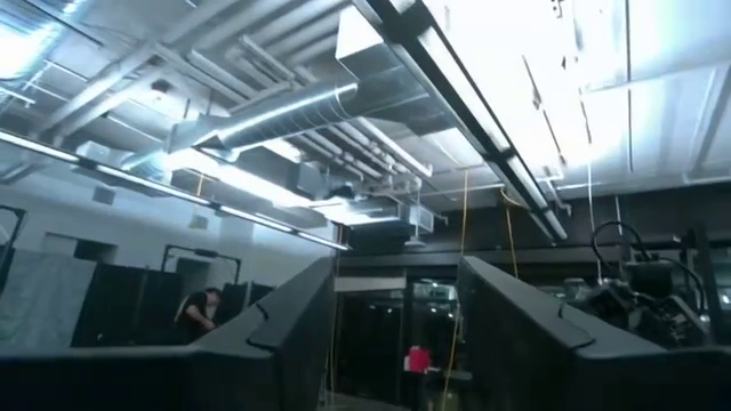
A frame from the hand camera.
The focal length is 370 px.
> Can you tell how far the surface at (656,72) is from the camera? Tell me briefly.
Maybe 2.46 metres.
> Roughly how much farther back than the surface at (334,23) is the surface at (121,234)? Tell me briefly.
Just about 2.01 metres.
> What's the spatial distance between the surface at (527,74) and the surface at (656,72)? Tell me briefly.
My estimate is 0.87 metres.
